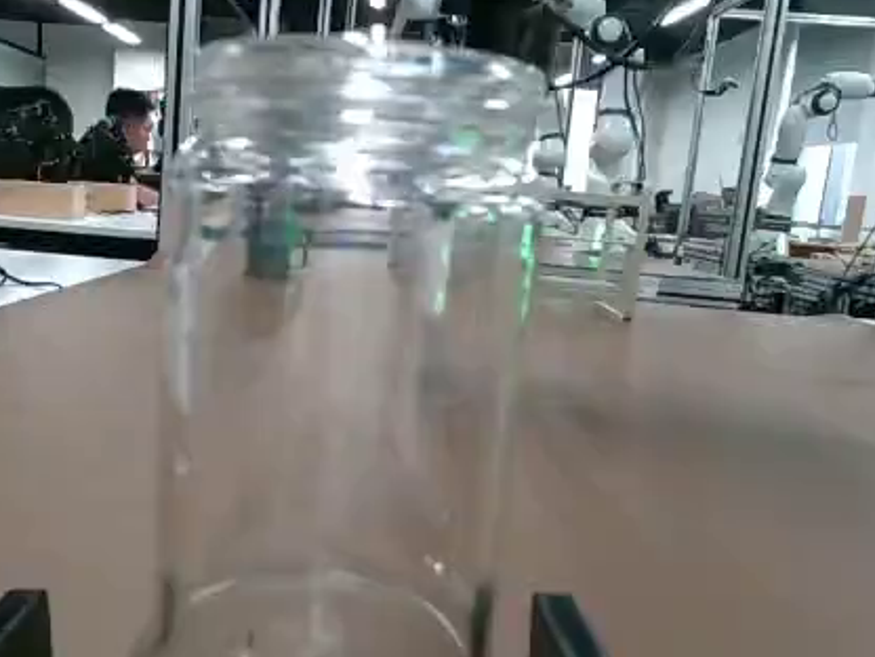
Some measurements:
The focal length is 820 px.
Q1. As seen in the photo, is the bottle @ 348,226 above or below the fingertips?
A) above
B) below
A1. A)

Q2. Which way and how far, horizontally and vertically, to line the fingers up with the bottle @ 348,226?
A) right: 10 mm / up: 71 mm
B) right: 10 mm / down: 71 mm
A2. A)

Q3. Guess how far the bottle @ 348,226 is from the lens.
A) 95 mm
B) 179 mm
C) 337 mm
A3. A)

